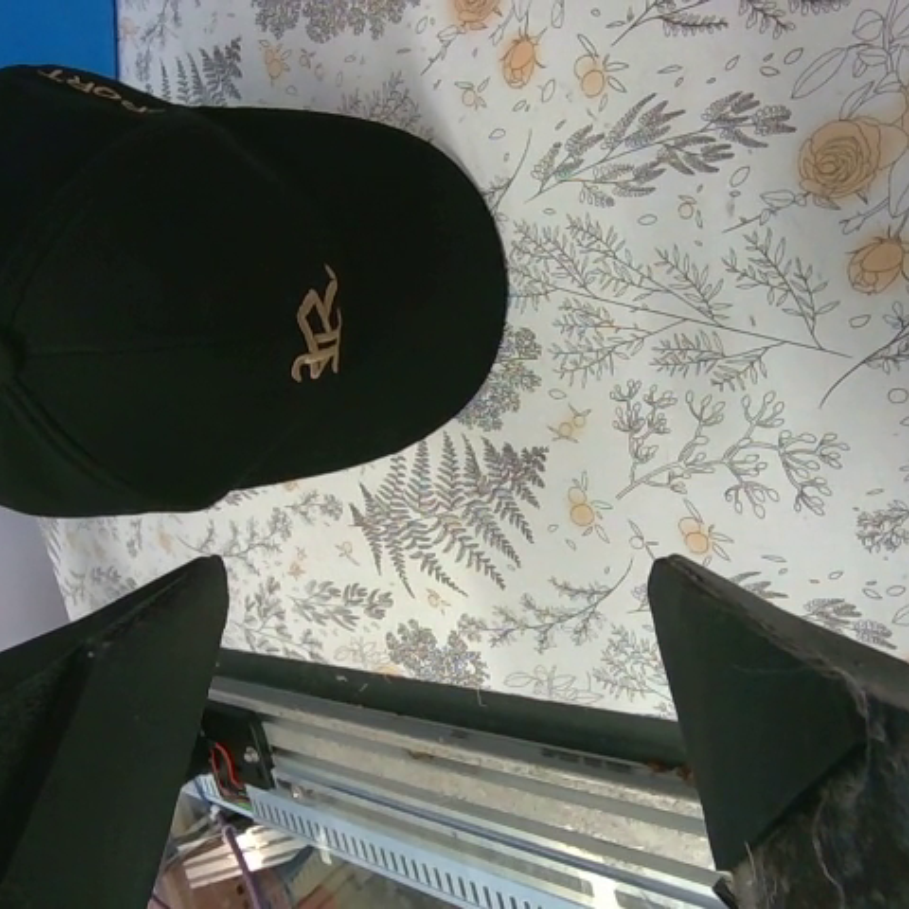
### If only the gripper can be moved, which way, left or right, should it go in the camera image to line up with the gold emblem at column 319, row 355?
Left.

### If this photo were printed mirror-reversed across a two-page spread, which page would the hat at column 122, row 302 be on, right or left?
Right.

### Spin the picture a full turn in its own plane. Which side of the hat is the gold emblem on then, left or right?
Right.

